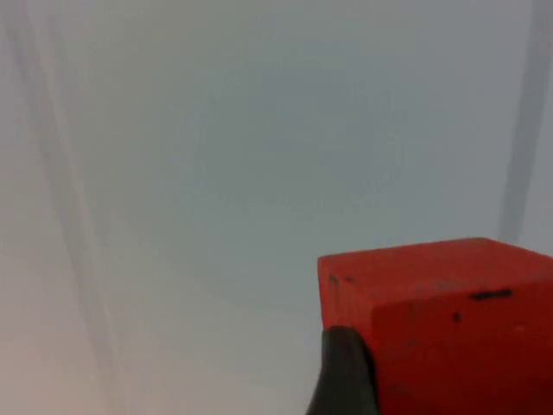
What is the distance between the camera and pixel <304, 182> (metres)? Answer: 0.403 m
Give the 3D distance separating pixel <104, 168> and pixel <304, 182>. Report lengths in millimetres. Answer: 165 mm
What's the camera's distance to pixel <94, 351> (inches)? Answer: 21.8 in
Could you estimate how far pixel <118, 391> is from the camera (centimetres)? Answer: 57.4 cm
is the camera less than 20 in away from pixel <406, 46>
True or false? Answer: true
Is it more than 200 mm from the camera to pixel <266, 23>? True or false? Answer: true
